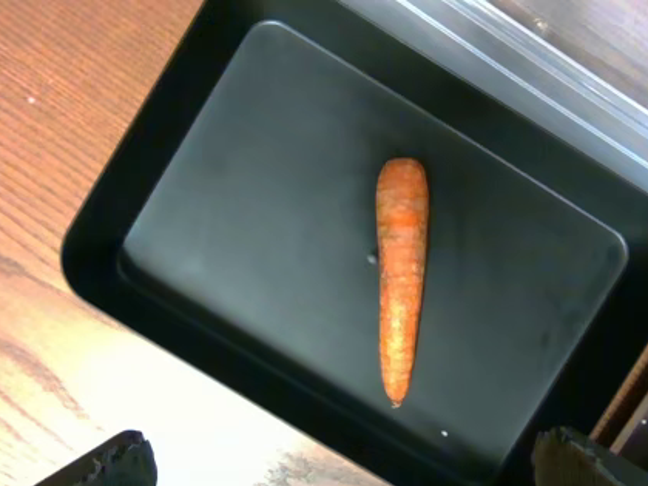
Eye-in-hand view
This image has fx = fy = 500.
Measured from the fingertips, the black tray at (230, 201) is 8.1 inches away.
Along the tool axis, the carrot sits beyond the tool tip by 6.3 inches.
